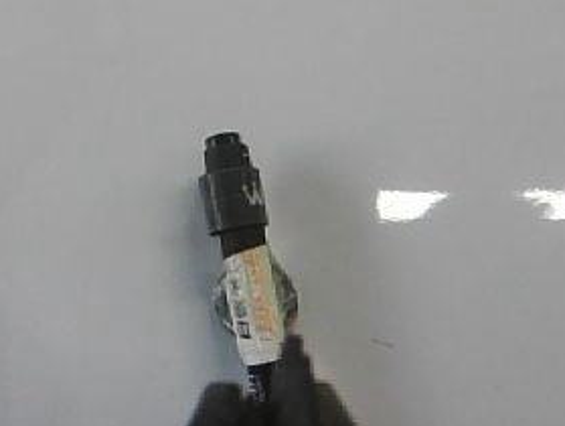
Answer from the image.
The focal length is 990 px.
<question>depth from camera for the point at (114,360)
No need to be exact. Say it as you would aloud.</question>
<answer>Thirty-six centimetres</answer>
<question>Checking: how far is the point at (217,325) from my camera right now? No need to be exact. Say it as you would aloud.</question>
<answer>Thirty-six centimetres</answer>
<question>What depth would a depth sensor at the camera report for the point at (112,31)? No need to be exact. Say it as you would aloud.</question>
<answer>Thirty-eight centimetres</answer>
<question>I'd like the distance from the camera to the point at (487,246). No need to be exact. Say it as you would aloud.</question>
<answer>Thirty-six centimetres</answer>
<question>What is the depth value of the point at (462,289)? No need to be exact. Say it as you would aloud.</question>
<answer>Thirty-six centimetres</answer>
